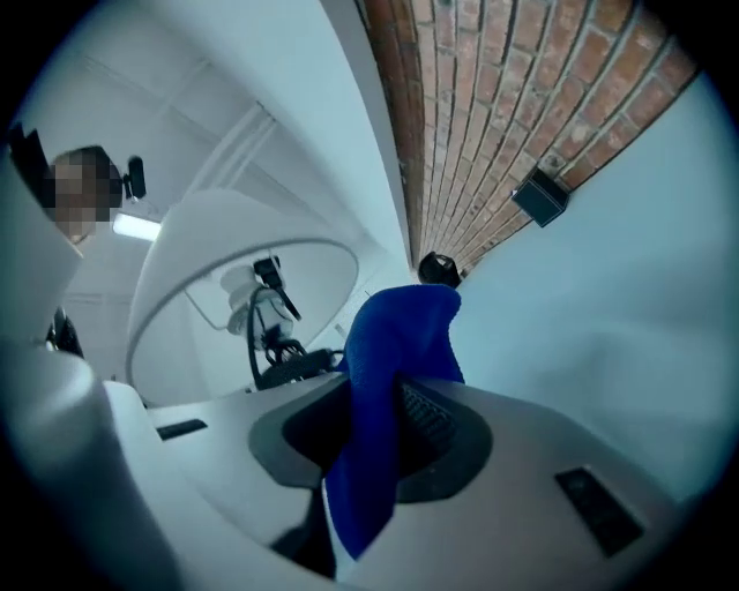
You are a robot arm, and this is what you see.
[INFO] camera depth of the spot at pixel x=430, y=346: 11.1 centimeters
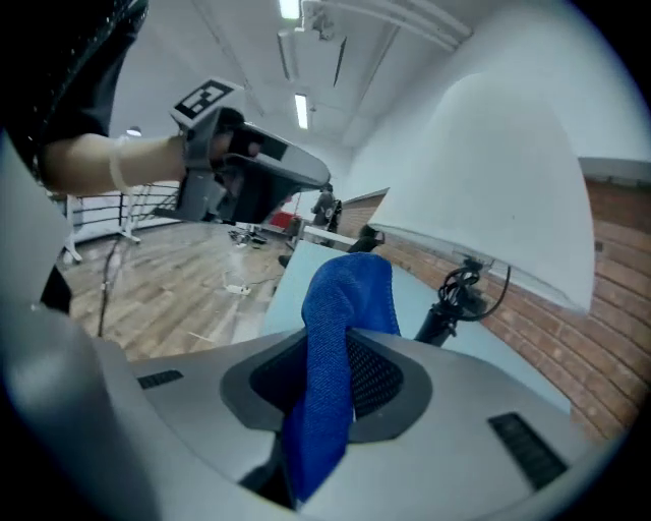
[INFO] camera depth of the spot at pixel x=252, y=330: 114.4 centimeters
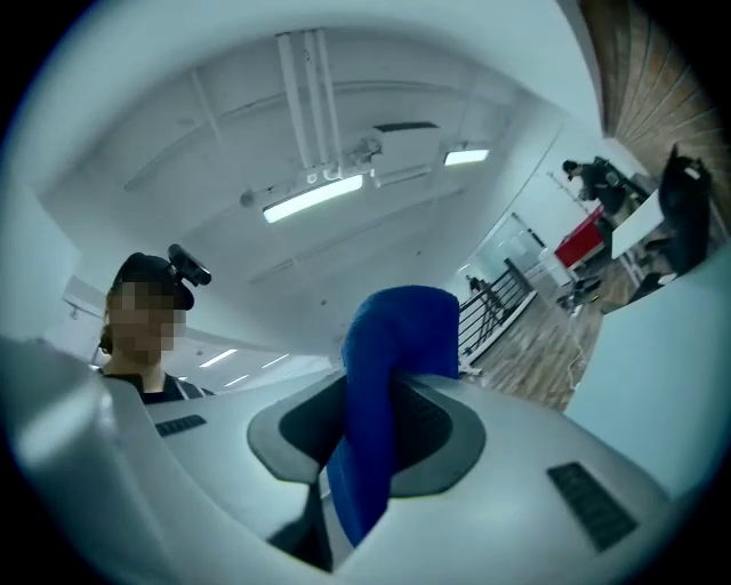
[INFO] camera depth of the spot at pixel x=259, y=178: 162.1 centimeters
